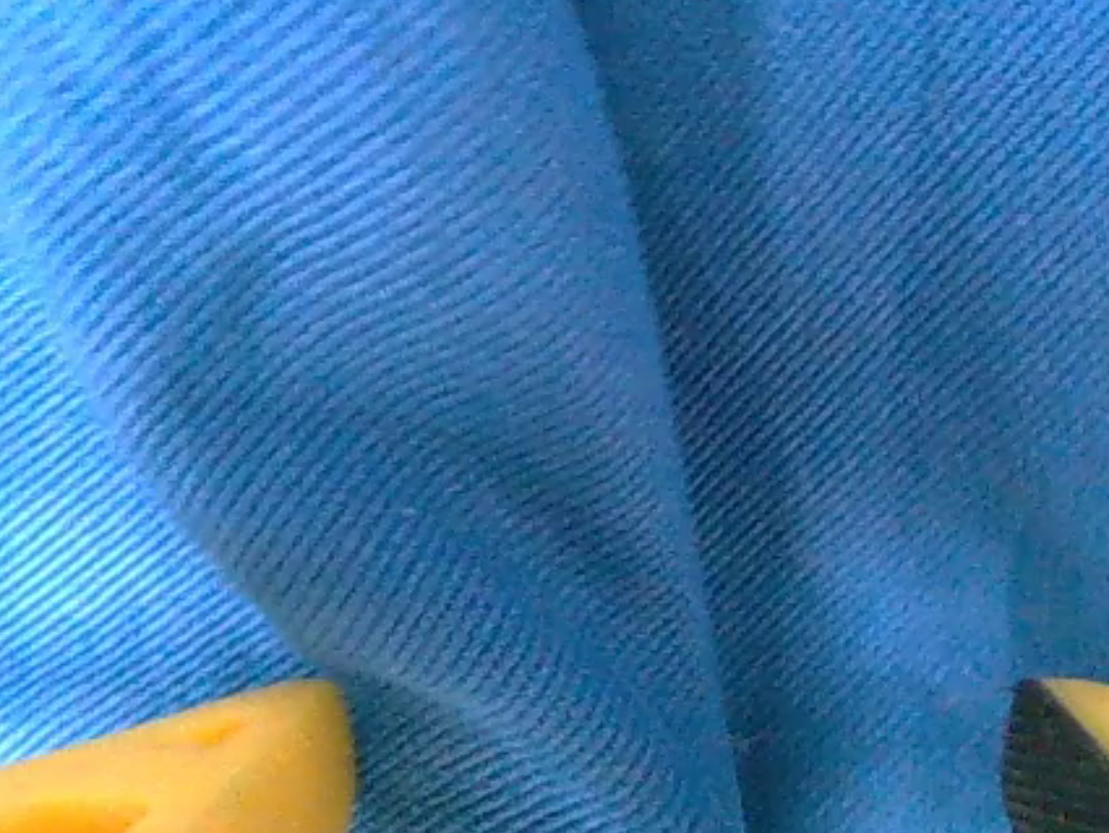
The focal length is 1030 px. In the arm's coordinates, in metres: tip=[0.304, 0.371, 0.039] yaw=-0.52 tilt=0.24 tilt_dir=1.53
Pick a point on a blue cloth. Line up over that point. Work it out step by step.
Blue cloth: pixel (682, 246)
Where the gripper would land: (685, 730)
Gap right in the picture ~ -0.001 m
Gap up in the picture ~ 0.043 m
Picture right, in the arm's axes = (cos(yaw), sin(yaw)) = (cos(-0.52), sin(-0.52)) = (0.868, -0.497)
Picture up, in the arm's axes = (-sin(yaw), cos(yaw)) = (0.497, 0.868)
Move = gap right * picture right + gap up * picture up = -0.001 * (0.868, -0.497) + 0.043 * (0.497, 0.868) = (0.021, 0.038) m
Goal = tip + move = (0.304, 0.371) + (0.021, 0.038) = (0.325, 0.409) m
Length of the move = sqrt(0.021**2 + 0.038**2) = 0.043 m
Lined up before moving (within 0.02 m)? 0.043 >= 0.02, so no
